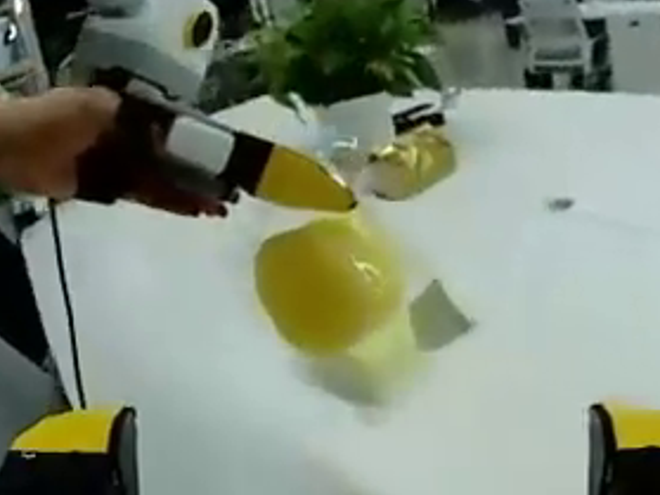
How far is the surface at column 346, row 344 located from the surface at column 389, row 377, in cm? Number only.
17
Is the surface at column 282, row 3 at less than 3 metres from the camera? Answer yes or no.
No.
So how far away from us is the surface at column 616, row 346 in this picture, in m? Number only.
0.36
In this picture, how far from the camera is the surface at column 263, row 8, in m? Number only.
5.63
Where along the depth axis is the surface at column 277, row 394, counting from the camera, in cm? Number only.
43
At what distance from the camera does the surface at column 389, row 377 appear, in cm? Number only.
42
